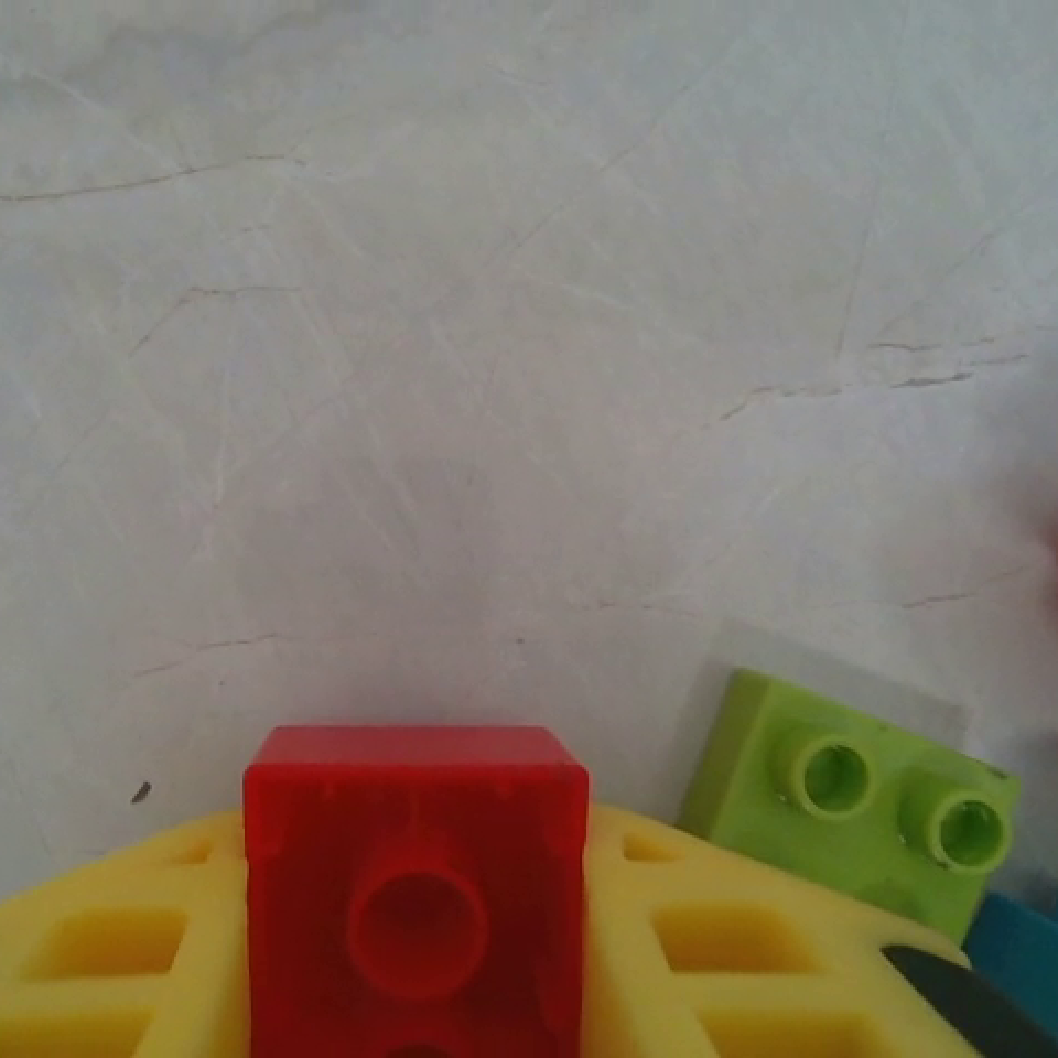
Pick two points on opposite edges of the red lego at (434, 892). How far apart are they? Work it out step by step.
Real span ≈ 2.8 cm
Endpoints: (247, 892), (583, 892)
Span in pixels = 583 − 247 = 336 px
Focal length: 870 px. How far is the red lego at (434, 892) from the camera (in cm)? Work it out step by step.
Distance = focal length × real span ÷ span in pixels = 870 × 2.8 ÷ 336 = 7.2 cm
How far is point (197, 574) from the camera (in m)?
0.10
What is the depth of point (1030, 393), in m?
0.11
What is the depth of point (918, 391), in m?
0.11
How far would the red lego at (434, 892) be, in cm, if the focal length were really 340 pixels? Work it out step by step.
Distance = focal length × real span ÷ span in pixels = 340 × 2.8 ÷ 336 = 2.8 cm
